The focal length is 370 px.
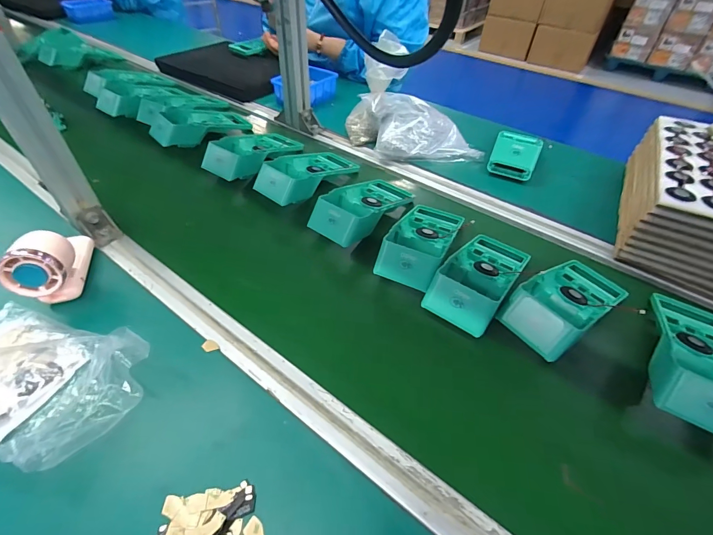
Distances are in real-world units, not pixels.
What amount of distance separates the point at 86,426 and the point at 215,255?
0.26m

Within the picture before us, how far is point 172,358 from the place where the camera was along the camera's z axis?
1.286 feet

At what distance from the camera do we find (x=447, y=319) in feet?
1.38

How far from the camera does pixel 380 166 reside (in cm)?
70.1

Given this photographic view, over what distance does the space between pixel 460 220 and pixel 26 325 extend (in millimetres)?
566

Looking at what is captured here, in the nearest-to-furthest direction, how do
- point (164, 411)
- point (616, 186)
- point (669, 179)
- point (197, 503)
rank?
point (197, 503), point (164, 411), point (669, 179), point (616, 186)

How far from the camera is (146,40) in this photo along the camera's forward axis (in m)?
1.53

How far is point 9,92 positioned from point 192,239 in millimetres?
251

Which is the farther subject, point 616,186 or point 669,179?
point 616,186

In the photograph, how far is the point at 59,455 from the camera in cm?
30.7

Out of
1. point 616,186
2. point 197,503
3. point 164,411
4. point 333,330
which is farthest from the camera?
point 616,186

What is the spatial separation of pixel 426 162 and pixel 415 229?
23.3 cm

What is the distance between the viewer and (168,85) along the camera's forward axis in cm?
90.1

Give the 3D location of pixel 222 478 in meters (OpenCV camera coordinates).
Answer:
(-0.116, 0.183, 0.316)

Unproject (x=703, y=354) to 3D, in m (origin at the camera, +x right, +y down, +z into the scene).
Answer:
(0.379, 0.095, 0.400)

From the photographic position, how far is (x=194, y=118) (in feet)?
2.44

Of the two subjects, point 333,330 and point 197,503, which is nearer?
point 197,503

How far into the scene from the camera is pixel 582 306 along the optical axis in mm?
446

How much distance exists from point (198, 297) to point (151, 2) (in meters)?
1.57

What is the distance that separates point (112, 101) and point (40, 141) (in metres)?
0.39

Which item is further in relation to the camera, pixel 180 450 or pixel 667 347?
pixel 667 347

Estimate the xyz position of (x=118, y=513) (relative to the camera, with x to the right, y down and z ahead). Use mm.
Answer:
(-200, 206, 307)

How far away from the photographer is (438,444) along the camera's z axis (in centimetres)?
37.6
